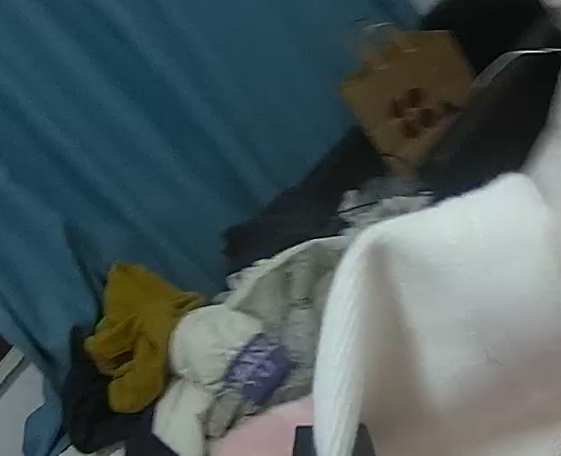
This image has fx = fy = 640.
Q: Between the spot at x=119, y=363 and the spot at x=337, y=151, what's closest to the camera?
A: spot at x=119, y=363
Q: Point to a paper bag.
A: x=399, y=97
